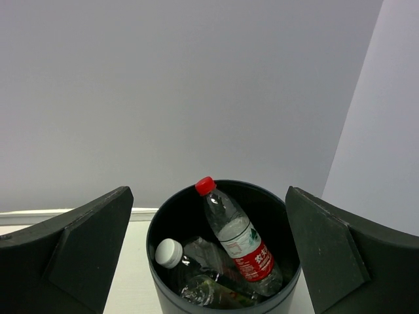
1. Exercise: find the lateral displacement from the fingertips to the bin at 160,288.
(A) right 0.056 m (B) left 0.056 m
B
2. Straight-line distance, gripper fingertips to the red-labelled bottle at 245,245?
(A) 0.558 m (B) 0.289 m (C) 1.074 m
B
